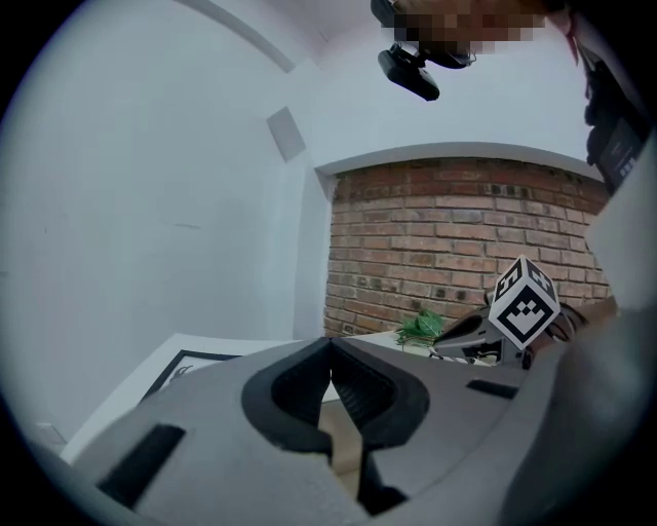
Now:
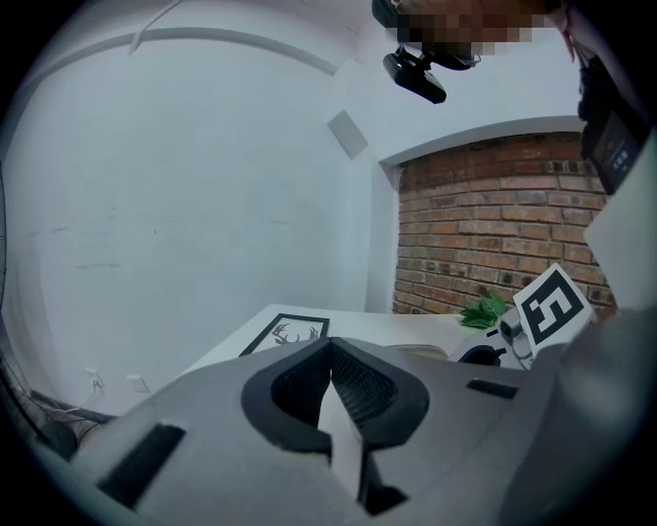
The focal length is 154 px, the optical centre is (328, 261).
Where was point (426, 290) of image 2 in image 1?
[358, 305]
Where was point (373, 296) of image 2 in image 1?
[301, 314]
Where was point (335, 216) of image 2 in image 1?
[259, 223]
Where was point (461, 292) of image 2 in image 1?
[394, 307]
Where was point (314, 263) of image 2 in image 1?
[231, 279]
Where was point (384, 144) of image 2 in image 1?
[323, 151]
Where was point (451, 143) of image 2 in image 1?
[391, 158]
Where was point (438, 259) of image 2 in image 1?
[370, 274]
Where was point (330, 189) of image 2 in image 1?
[256, 192]
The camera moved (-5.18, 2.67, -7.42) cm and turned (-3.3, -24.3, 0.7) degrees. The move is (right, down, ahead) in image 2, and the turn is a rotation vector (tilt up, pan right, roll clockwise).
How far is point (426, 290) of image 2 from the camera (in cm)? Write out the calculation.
Match in image 1: (358, 305)
Lens distortion: too large to triangulate
Depth ≈ 64.5 cm
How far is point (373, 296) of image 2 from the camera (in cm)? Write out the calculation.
Match in image 1: (301, 314)
Lens distortion: small
Corrected for the turn = (301, 314) rotated by (3.3, 24.3, -0.7) degrees = (368, 305)
Shift in y = 305 - 296 = 9 px, too small to triangulate
Depth ≈ 74.3 cm
